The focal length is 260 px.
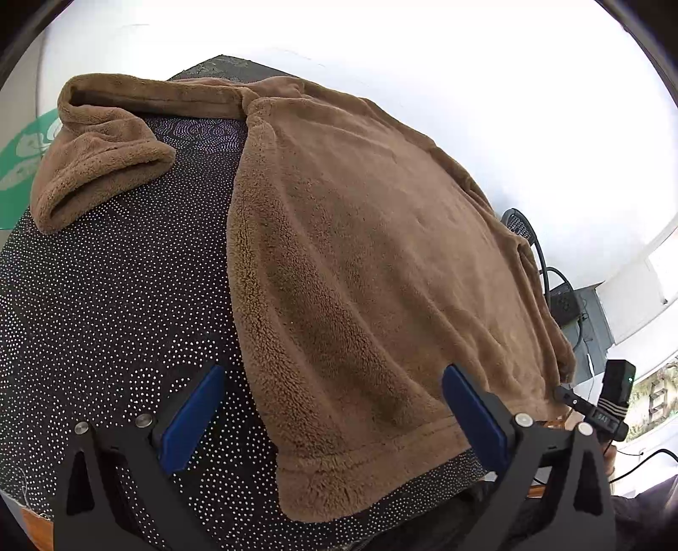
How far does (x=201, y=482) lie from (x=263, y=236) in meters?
0.128

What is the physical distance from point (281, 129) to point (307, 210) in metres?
0.110

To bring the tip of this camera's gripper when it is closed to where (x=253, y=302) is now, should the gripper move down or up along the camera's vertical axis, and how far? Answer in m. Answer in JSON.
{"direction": "up", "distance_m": 0.027}

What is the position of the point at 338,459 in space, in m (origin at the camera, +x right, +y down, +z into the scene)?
(0.002, 0.079, 0.101)

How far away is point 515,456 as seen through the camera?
1.77 inches

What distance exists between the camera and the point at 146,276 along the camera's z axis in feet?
0.340

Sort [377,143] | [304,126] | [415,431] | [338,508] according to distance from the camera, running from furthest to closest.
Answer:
[377,143] → [304,126] → [415,431] → [338,508]

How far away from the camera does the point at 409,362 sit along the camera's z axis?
0.495ft

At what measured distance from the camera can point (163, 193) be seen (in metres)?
0.129

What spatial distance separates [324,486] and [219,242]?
0.447 ft

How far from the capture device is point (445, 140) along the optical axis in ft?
2.009

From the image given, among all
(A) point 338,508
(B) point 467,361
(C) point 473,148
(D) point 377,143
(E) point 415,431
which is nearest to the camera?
(A) point 338,508

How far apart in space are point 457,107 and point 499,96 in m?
0.146

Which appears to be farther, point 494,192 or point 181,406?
point 494,192

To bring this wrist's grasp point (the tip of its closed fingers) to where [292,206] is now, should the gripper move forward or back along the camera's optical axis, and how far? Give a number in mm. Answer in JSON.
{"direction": "forward", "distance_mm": 34}

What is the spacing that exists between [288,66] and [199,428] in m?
0.640

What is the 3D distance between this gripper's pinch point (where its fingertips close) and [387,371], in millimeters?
31

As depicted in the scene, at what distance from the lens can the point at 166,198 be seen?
0.129 metres

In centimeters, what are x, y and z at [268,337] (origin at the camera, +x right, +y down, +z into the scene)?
(-3.0, 2.3, 11.3)

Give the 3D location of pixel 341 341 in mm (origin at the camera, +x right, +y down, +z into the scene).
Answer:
(3, 28, 131)

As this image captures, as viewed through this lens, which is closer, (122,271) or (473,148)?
(122,271)

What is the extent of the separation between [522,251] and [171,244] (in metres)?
0.562

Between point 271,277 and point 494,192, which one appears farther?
point 494,192

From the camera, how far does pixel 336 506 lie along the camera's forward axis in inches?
3.37

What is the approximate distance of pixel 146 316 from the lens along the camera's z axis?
0.315 ft

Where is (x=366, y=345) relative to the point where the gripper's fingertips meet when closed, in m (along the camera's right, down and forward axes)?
(0.017, -0.004, 0.004)

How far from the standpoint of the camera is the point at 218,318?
0.116 metres
